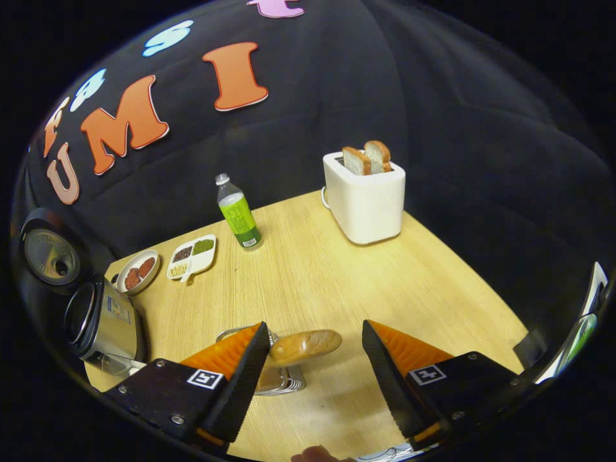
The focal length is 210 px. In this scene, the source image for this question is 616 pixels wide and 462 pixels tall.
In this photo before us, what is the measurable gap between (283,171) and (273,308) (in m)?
0.48

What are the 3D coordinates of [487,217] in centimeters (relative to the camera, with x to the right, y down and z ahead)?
(54.3, -5.1, 44.2)

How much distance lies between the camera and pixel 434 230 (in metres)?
0.70

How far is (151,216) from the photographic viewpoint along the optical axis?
1.943 ft

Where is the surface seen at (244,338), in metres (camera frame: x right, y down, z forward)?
(-0.042, 0.079, 0.113)

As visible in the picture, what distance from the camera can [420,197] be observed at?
2.319 ft

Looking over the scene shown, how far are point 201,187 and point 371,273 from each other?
579 millimetres

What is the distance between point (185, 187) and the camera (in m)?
0.57

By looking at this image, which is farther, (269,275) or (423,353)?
(269,275)

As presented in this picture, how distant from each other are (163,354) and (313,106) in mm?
811

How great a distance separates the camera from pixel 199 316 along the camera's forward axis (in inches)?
13.14

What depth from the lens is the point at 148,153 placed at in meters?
0.46

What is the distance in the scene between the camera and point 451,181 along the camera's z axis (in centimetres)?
53.4

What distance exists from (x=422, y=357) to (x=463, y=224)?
2.203ft

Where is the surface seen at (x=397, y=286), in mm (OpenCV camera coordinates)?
(149, 105, 308)

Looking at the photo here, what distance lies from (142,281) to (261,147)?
22.63 inches

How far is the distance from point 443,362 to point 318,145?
26.03 inches

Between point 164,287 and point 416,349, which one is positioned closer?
point 416,349

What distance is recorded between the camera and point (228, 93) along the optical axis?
430 millimetres

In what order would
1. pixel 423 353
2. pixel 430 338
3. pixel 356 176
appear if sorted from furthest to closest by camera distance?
pixel 356 176, pixel 430 338, pixel 423 353

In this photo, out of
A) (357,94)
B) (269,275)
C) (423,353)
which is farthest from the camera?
(357,94)

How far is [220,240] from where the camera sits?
0.55 m

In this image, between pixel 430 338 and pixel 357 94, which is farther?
pixel 357 94
